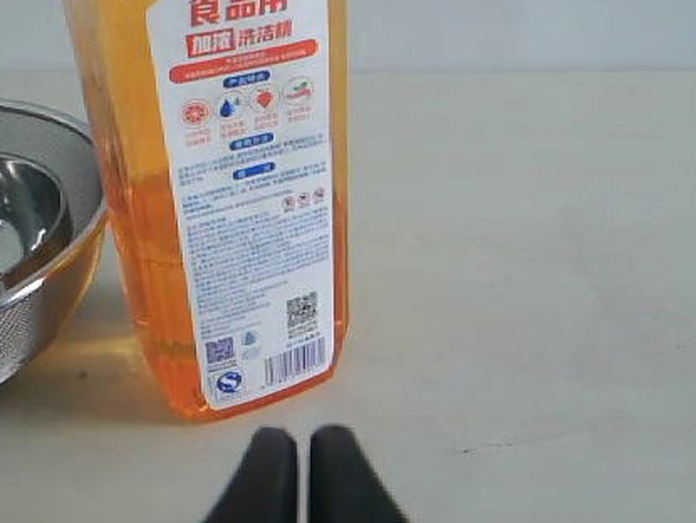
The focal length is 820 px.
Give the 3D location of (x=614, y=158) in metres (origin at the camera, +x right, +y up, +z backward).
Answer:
(0.169, 0.065, -0.534)

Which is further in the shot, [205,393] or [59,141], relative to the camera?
[59,141]

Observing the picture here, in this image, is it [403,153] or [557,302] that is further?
[403,153]

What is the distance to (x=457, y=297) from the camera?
412 millimetres

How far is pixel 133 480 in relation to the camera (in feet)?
1.04

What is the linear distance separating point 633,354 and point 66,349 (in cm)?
25.9

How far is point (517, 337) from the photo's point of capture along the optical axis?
1.268 ft

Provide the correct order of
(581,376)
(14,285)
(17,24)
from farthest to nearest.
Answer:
1. (17,24)
2. (581,376)
3. (14,285)

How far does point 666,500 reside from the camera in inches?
12.19

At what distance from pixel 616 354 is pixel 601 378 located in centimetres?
1.9

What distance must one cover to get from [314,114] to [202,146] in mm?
42

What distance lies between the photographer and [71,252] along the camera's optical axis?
32.4cm

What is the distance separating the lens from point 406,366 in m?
0.37

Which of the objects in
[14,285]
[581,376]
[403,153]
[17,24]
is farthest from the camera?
[17,24]

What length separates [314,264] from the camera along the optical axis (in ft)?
1.08

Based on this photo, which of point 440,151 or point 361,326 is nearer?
point 361,326

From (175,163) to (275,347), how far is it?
3.73 inches

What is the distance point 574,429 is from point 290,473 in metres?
0.26

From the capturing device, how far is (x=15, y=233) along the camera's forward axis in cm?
39.8

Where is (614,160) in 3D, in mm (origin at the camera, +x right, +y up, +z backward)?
(169, 64, -534)

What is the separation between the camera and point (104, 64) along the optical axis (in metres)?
0.26

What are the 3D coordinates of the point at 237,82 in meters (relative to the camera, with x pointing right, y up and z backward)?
(-0.037, 0.060, -0.275)

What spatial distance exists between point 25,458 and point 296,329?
119mm
